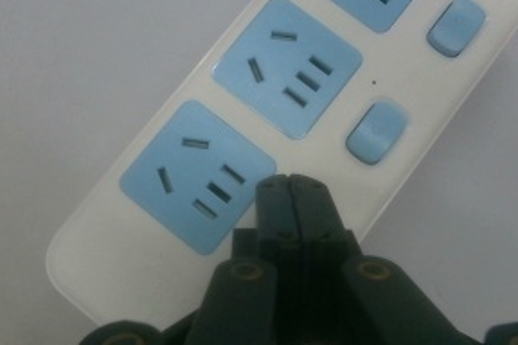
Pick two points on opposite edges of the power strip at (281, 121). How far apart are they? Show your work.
Actual size ~ 6.9 cm
Edges: (205, 56), (383, 207)
Apparent size = sqrt((383 - 205)**2 + (207 - 56)**2) = 233 px
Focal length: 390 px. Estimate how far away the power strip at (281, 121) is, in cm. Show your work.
Distance from the camera = focal length * actual size / apparent size = 390 * 6.9 / 233 = 11.5 cm
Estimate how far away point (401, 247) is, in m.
0.140
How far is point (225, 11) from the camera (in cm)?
15.1
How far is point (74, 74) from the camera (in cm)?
14.8
